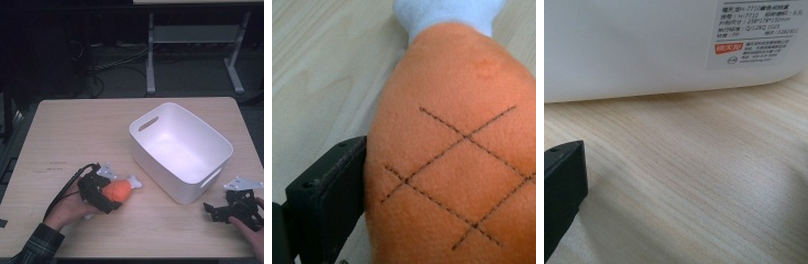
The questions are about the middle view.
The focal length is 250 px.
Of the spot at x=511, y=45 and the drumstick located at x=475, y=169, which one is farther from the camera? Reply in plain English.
Comparing the spot at x=511, y=45 and the drumstick located at x=475, y=169, the more distant object is the spot at x=511, y=45.
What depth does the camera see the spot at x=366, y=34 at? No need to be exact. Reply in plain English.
From the look of it, the spot at x=366, y=34 is 14 cm from the camera.
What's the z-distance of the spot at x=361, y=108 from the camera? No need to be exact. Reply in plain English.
From where the picture was taken, the spot at x=361, y=108 is about 13 cm away.
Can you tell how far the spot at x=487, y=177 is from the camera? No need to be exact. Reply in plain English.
The range from the camera to the spot at x=487, y=177 is 6 cm.
